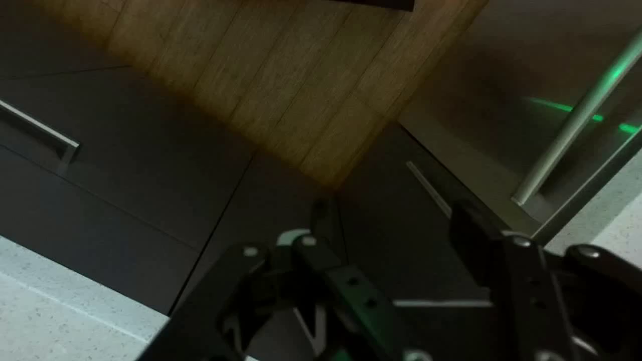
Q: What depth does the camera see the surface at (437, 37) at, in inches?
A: Roughly 40.8 inches
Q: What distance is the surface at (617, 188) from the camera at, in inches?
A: Roughly 16.6 inches
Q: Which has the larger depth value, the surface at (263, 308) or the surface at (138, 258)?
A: The surface at (138, 258)
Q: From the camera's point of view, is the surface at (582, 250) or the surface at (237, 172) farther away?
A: The surface at (237, 172)
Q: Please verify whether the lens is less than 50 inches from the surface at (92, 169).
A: Yes
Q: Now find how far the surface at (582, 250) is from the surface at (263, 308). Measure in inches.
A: Roughly 4.1 inches
